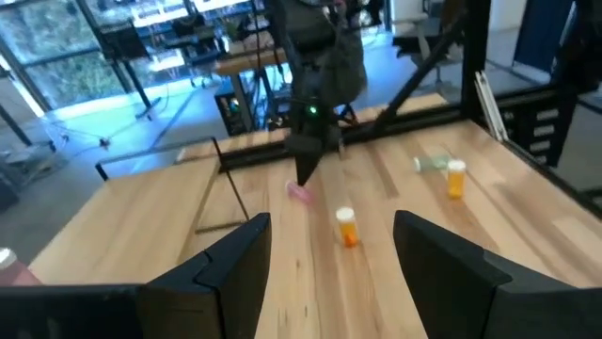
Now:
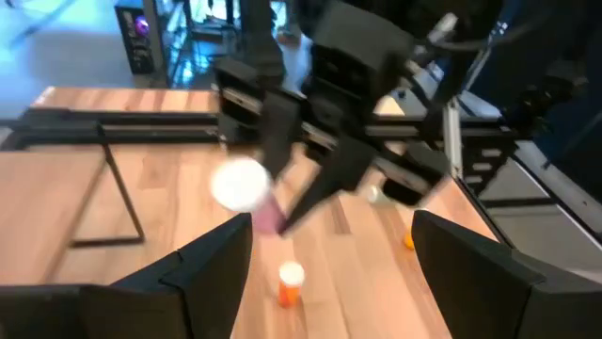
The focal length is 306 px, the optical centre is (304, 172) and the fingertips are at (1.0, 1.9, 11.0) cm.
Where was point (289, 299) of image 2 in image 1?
[351, 242]
